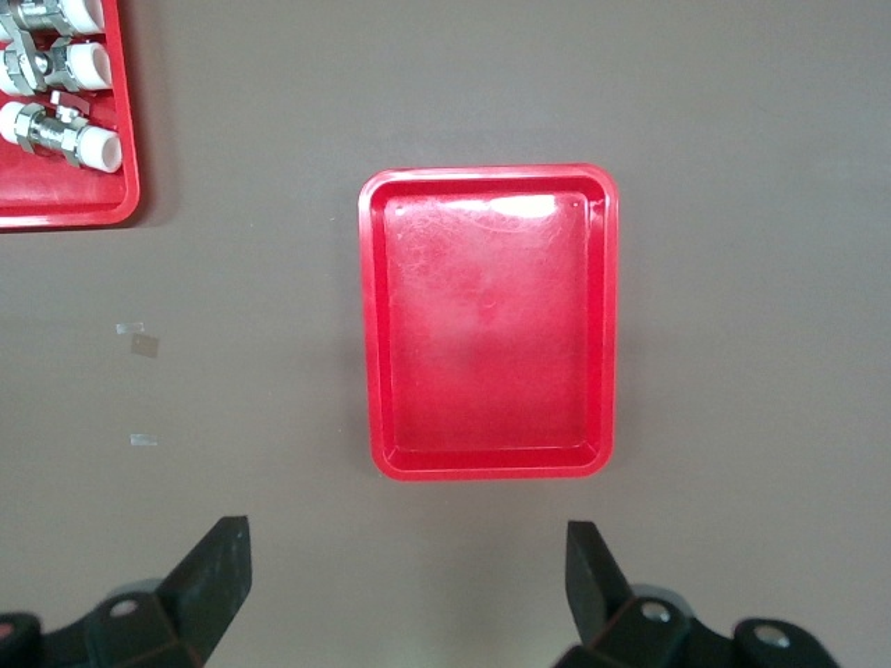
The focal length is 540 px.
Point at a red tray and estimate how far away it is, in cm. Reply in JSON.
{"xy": [490, 263], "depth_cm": 58.2}
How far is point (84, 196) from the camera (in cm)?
57.0
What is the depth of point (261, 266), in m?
0.587
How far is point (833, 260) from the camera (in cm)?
57.8
